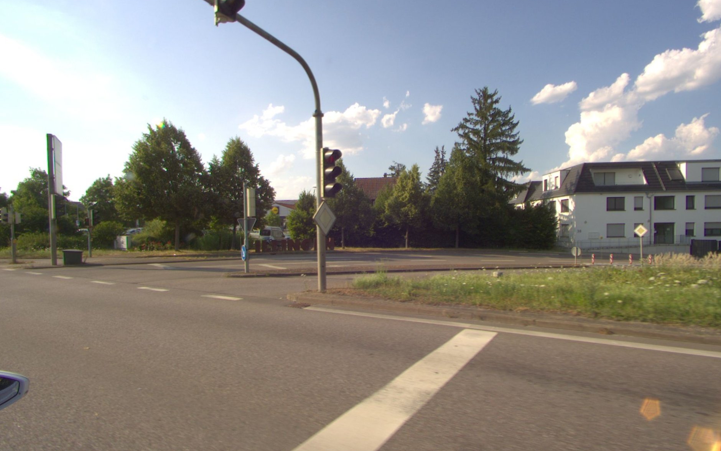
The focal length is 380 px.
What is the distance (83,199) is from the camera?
46.9 metres

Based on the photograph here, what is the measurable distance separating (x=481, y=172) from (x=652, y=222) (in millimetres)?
20287

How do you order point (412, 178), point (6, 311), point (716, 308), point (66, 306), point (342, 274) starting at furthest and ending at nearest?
point (412, 178), point (342, 274), point (66, 306), point (6, 311), point (716, 308)

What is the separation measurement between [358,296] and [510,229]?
37.9m

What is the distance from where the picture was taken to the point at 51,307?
26.8 ft

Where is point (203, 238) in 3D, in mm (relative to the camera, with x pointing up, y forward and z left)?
(-1167, 35802, 14924)

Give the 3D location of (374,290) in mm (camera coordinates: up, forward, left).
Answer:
(-1442, 8675, -323)

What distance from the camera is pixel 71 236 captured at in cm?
3433

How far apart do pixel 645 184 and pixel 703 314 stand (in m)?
47.0

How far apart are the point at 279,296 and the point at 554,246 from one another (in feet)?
125

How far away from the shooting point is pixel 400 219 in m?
36.5

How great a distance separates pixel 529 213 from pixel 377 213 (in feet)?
59.0

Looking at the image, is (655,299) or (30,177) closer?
(655,299)

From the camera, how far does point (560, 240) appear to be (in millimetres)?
46652

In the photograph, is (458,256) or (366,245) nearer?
(458,256)

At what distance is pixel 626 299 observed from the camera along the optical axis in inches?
253

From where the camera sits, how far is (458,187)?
37090mm

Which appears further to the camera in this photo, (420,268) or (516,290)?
(420,268)

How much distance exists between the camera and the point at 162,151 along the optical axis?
28.3 m

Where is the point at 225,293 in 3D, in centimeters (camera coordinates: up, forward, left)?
(-174, 1006, 361)

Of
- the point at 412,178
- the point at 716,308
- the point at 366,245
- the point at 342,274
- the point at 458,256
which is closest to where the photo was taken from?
the point at 716,308

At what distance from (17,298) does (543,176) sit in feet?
182

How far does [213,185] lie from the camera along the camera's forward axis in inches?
1187
